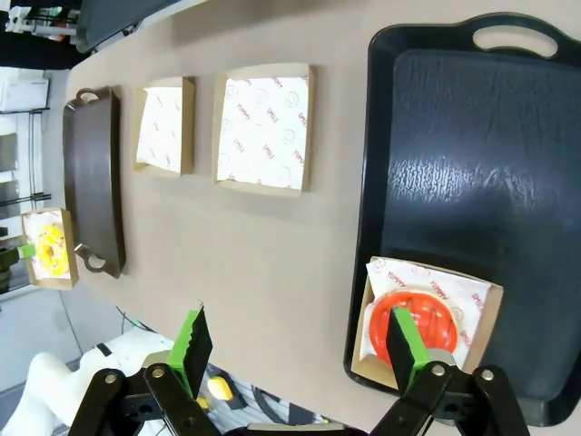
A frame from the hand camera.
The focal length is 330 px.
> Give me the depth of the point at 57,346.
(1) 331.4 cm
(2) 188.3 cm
(1)
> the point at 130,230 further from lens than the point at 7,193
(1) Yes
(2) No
(2)
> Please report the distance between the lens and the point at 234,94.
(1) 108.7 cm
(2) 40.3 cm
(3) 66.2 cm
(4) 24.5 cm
(2)
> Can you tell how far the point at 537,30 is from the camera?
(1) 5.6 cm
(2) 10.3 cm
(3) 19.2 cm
(3)
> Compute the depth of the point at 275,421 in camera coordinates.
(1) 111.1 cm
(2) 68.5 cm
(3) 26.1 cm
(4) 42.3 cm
(2)
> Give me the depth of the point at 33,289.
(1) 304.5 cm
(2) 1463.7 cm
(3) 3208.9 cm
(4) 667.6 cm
(1)
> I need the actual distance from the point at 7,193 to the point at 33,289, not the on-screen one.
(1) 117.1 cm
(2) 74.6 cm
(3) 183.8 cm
(1)
